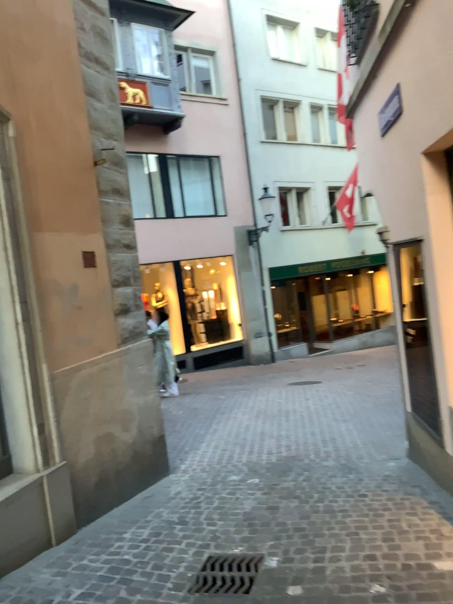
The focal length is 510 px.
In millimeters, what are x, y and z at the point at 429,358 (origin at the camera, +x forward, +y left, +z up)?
(3793, -1524, -473)

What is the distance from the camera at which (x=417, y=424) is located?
4.26m

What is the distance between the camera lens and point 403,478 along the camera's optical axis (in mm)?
4203

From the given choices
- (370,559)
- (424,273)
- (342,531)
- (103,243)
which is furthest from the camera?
(103,243)

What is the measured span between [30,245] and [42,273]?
23 cm

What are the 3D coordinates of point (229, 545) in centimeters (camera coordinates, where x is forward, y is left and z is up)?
(333, -2, -164)

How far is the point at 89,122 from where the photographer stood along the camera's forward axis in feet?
14.6

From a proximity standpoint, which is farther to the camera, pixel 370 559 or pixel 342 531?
pixel 342 531

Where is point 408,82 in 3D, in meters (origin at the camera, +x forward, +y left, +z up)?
(3.52, -1.27, 1.48)

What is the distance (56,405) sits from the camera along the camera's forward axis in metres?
3.67

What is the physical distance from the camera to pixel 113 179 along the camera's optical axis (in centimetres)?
470

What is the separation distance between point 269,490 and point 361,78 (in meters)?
3.94

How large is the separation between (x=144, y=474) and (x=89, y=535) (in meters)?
1.16

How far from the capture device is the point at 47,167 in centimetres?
382

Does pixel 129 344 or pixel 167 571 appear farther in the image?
pixel 129 344

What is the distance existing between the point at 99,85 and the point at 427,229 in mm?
3170

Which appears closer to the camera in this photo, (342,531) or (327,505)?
(342,531)

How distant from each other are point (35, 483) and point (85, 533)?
59 cm

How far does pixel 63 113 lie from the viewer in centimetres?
407

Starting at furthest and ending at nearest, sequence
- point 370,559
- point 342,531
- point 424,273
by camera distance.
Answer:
point 424,273, point 342,531, point 370,559

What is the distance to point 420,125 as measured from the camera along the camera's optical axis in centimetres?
332

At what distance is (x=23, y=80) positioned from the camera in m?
3.65

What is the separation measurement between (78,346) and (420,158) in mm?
2872
